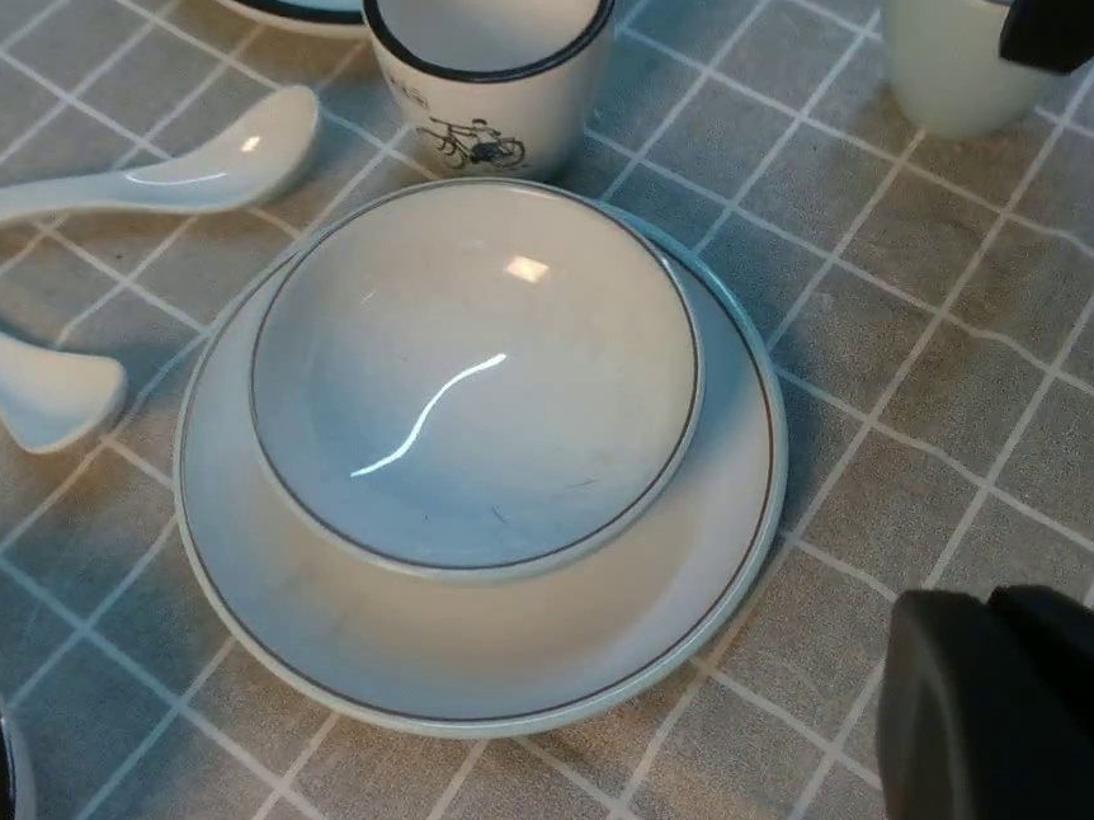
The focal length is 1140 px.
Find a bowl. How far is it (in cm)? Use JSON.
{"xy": [480, 354], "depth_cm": 36.7}
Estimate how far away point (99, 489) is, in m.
0.359
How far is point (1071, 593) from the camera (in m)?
0.331
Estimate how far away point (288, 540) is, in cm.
33.7
